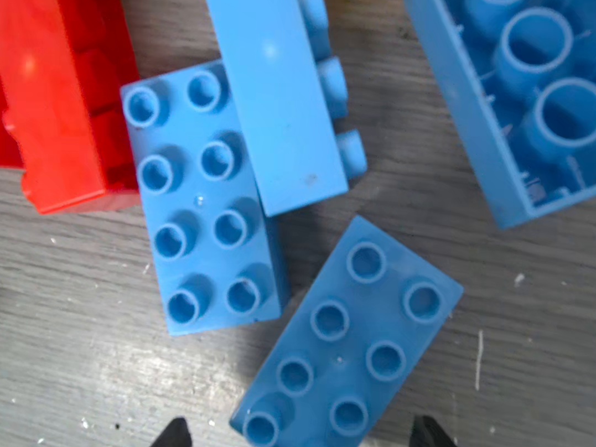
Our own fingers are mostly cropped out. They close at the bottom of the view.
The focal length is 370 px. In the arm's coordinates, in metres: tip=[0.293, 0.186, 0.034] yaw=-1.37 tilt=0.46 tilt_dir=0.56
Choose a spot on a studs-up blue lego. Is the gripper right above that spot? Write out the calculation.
Studs-up blue lego: pixel (347, 347)
Going straight down, the gripper lands at: (300, 436)
Error right in the picture ~ 0.012 m
Error up in the picture ~ 0.022 m
Picture right, in the arm's axes = (cos(yaw), sin(yaw)) = (cos(-1.37), sin(-1.37)) = (0.199, -0.980)
Picture up, in the arm's axes = (-sin(yaw), cos(yaw)) = (0.980, 0.199)
Move = error right * picture right + error up * picture up = 0.012 * (0.199, -0.980) + 0.022 * (0.980, 0.199) = (0.024, -0.007) m
Target = tip + move = (0.293, 0.186) + (0.024, -0.007) = (0.317, 0.179) m
Length of the move = sqrt(0.024**2 + (-0.007)**2) = 0.025 m
Lined up (within 0.02 m)? 0.025 >= 0.02, so no
